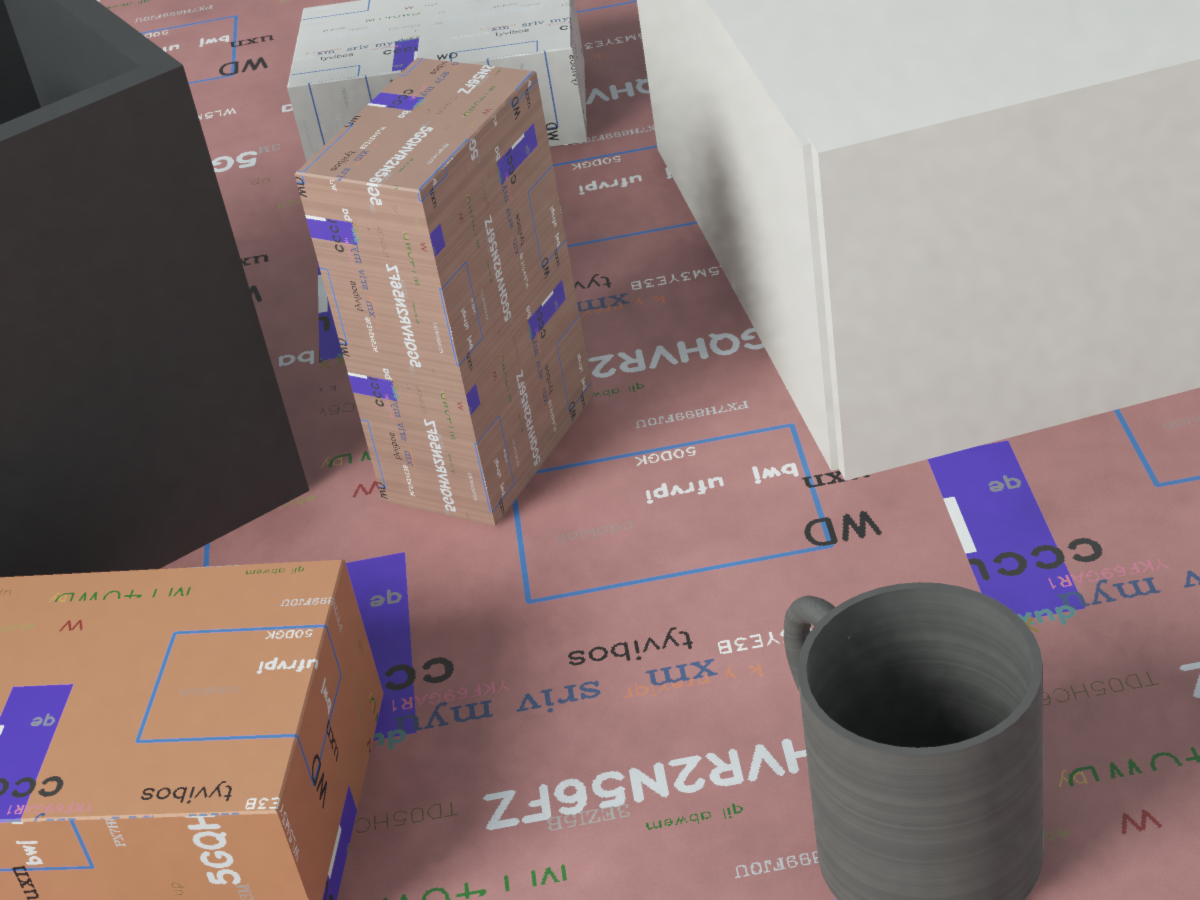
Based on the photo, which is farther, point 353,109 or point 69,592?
point 353,109

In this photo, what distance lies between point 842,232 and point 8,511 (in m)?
0.36

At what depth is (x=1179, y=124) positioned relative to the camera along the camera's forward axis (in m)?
0.82

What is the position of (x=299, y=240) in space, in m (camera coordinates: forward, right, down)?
(1.110, -0.165, -0.115)

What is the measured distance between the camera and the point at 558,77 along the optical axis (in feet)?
3.69

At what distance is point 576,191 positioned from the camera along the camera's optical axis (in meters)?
1.11

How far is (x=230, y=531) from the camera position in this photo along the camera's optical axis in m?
0.92

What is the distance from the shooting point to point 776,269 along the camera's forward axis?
900 mm

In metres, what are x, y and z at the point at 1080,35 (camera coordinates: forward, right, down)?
(0.830, 0.197, -0.170)

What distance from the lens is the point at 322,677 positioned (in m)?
0.74

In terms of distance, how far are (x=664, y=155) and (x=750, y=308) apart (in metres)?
0.17

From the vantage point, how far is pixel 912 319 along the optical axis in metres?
0.84

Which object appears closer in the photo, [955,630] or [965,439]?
[955,630]

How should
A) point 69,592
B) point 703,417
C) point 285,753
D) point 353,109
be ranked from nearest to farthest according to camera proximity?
point 285,753 < point 69,592 < point 703,417 < point 353,109

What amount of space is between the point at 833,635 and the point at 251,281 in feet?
1.63

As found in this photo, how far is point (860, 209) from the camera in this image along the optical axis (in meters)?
0.81

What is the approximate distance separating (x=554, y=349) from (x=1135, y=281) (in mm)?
255
